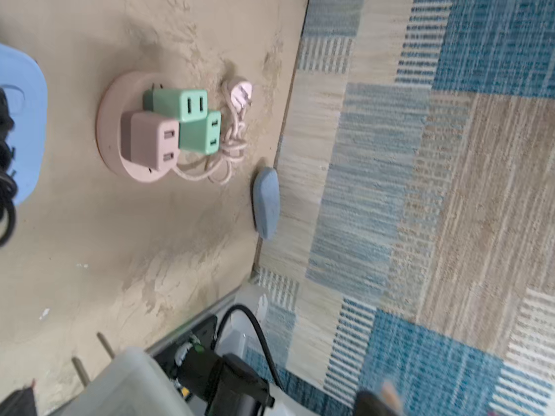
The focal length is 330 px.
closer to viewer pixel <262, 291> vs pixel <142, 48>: Pixel <142, 48>
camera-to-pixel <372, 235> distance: 0.73 metres
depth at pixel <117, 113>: 0.27 metres
